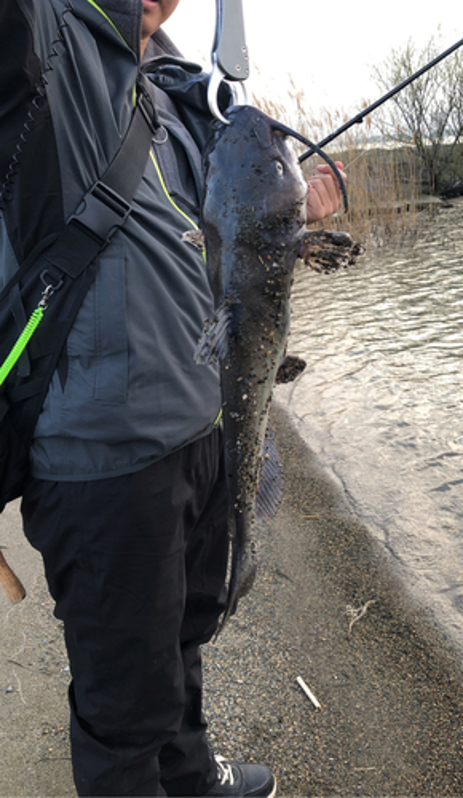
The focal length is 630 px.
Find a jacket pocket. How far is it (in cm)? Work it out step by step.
Position in the image: (102, 334)
Endpoints: (88, 409), (110, 243)
Apparent size = sqrt((110 - 88)^2 + (409 - 243)^2) = 167 px
Actual size ≈ 23.8 cm
Distance from the camera = focal length * actual size / apparent size = 630 * 23.8 / 167 = 89.8 cm
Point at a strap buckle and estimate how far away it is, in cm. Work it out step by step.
Position in the image: (101, 213)
Endpoints: (91, 235), (112, 190)
Apparent size = sqrt((112 - 91)^2 + (235 - 190)^2) = 50 px
Actual size ≈ 6.9 cm
Distance from the camera = focal length * actual size / apparent size = 630 * 6.9 / 50 = 86.9 cm
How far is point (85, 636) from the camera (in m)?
0.94
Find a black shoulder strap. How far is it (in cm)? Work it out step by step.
Position in the image: (106, 195)
Endpoints: (53, 281), (146, 79)
Apparent size = sqrt((146 - 53)^2 + (281 - 79)^2) = 222 px
Actual size ≈ 31.2 cm
Distance from the camera = focal length * actual size / apparent size = 630 * 31.2 / 222 = 88.5 cm
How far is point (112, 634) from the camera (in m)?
0.94
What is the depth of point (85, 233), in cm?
87.3
